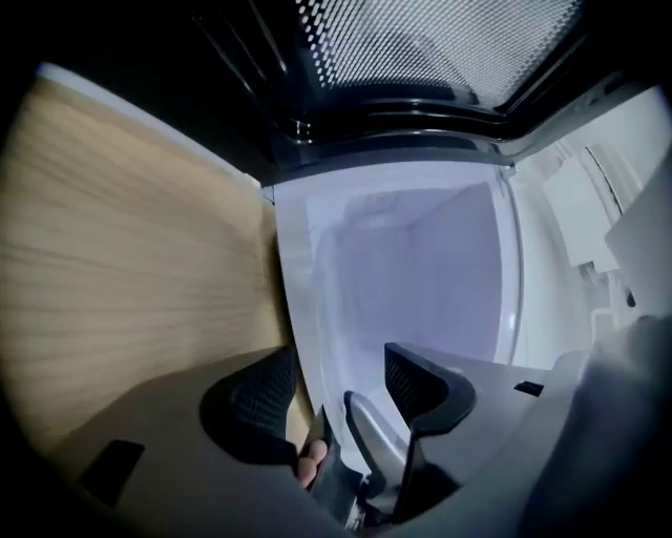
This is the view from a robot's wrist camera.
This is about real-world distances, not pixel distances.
| point <425, 274> to point <397, 214> straight line | 14.1 centimeters |
| camera range to point <425, 274> | 31.8 centimeters |
| point <263, 166> compared to point <300, 274>, nearer | point <263, 166> |
| nearer item, point <413, 290> vs point <403, 367> | point <403, 367> |
| point <311, 264> vs point <397, 214> farther | point <397, 214> |
